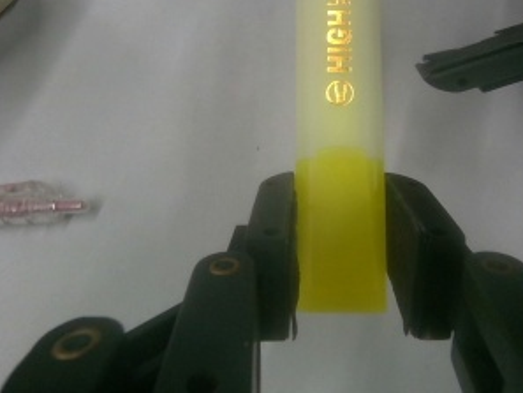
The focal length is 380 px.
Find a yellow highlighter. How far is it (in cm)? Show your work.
Pixel: (340, 97)
Endpoints: (298, 140), (381, 140)
Apparent size = 381 - 298 = 83 px
Physical size ≈ 1.9 cm
Depth = focal length * physical size / apparent size = 380 * 1.9 / 83 = 8.7 cm
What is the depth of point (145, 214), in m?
0.153
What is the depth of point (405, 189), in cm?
8.8
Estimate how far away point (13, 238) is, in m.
0.145
